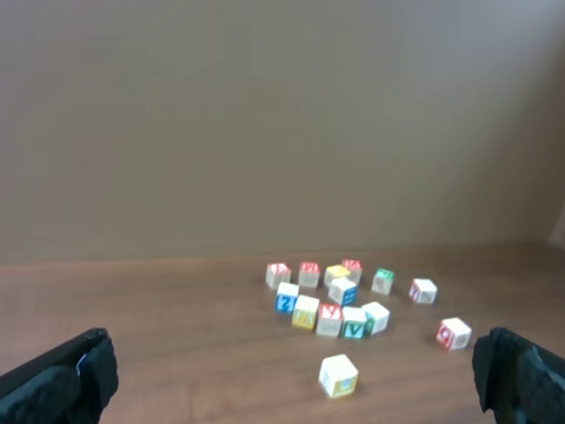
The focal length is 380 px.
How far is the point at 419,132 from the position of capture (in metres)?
0.718

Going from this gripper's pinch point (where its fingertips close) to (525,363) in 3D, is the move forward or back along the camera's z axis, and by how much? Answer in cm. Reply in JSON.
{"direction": "back", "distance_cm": 1.9}

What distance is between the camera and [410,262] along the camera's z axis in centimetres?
74.4

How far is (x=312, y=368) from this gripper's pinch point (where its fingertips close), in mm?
387

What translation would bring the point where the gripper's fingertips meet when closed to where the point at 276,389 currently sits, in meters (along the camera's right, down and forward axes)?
(-0.010, 0.160, 0.321)

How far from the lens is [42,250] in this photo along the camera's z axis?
590 mm

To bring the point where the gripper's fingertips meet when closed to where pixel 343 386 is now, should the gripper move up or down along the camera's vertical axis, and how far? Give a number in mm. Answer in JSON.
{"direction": "down", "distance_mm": 156}

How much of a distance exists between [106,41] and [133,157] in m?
0.158

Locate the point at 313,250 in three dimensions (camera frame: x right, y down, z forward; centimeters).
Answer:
(6.2, 7.5, 74.5)

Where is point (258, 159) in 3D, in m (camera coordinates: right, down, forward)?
(-0.039, -0.087, 0.641)

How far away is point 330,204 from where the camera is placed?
2.360 ft

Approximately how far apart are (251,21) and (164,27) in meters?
0.122

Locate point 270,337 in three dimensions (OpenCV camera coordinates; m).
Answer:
(-0.015, 0.162, 0.494)

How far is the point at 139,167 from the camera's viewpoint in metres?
0.589

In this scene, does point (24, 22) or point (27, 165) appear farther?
point (27, 165)

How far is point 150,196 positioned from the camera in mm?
609

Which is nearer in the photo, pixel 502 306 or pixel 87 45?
pixel 87 45

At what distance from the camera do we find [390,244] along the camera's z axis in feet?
2.652

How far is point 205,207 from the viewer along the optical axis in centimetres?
64.5

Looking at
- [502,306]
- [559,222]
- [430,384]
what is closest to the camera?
[430,384]

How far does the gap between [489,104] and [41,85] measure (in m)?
0.767

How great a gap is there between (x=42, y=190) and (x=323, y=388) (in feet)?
1.538

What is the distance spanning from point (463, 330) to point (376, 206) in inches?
12.16

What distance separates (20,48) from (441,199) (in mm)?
761

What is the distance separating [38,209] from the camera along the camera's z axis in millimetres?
567

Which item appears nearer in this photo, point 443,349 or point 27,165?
point 443,349

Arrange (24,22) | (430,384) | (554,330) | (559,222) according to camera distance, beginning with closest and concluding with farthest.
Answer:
(430,384) < (24,22) < (554,330) < (559,222)
